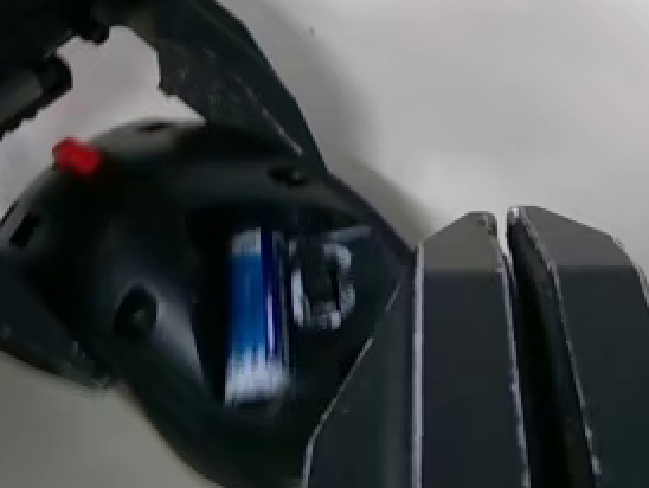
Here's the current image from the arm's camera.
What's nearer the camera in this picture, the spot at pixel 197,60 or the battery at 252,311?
the battery at 252,311

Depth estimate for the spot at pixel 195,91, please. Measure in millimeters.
approximately 212 millimeters

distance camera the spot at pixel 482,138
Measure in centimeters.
approximately 20.7 centimeters

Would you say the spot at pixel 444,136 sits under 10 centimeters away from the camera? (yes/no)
no

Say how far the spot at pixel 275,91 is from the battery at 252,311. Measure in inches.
approximately 2.2 inches

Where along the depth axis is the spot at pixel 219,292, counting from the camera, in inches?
approximately 6.8 inches

